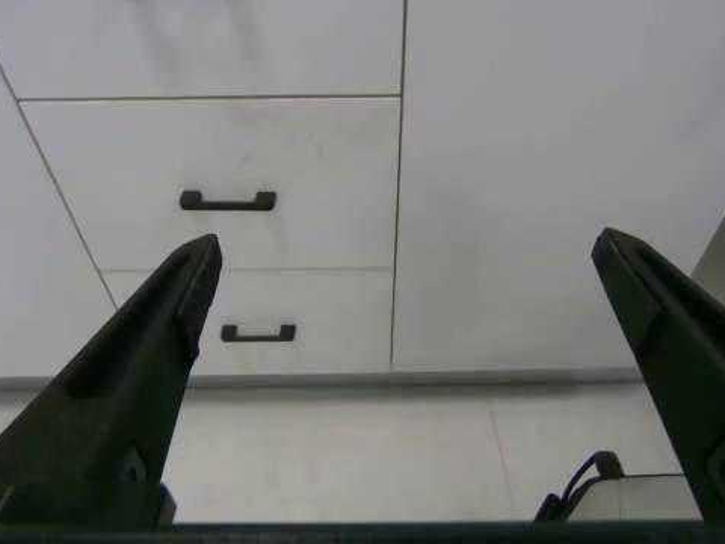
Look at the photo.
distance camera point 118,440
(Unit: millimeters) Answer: From the lens, point 118,440 is about 76 mm away.
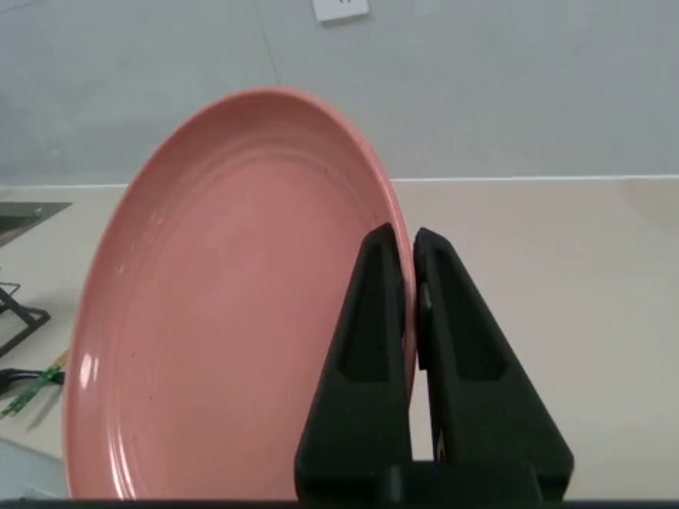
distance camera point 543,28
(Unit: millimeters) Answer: From the lens, point 543,28 is about 562 mm away.
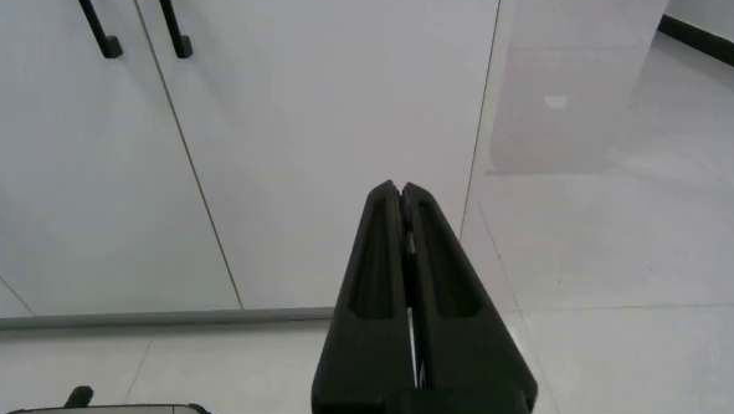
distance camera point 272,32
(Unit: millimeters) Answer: From the lens, point 272,32 is about 442 mm away.
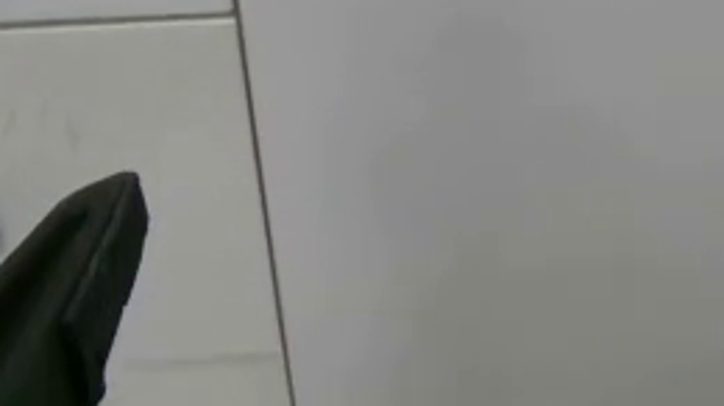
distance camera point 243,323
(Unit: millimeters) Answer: From the lens, point 243,323 is about 521 mm away.
